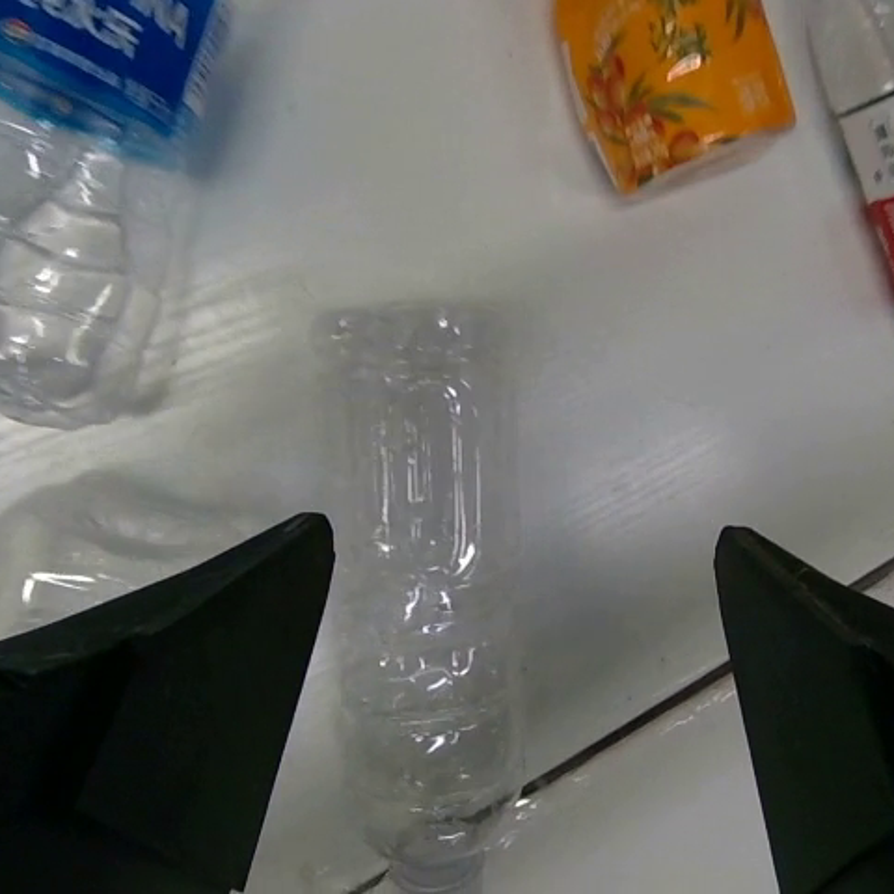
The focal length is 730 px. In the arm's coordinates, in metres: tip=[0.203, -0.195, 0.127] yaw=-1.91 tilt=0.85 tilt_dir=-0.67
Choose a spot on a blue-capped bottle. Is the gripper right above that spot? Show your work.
Blue-capped bottle: at (79, 94)
Spot straight below the gripper: (414, 471)
Offset right in the image ≈ -0.087 m
Offset up in the image ≈ 0.097 m
Image right, in the arm's axes = (cos(yaw), sin(yaw)) = (cos(-1.91), sin(-1.91)) = (-0.333, -0.943)
Image up, in the arm's axes = (-sin(yaw), cos(yaw)) = (0.943, -0.333)
Move = offset right · image right + offset up · image up = -0.087 · (-0.333, -0.943) + 0.097 · (0.943, -0.333) = (0.120, 0.050) m
New position = tip + move = (0.203, -0.195) + (0.120, 0.050) = (0.323, -0.145) m
Distance to move = √(0.120² + 0.050²) = 0.130 m
Lined up (within 0.02 m)? 0.130 ≥ 0.02, so no
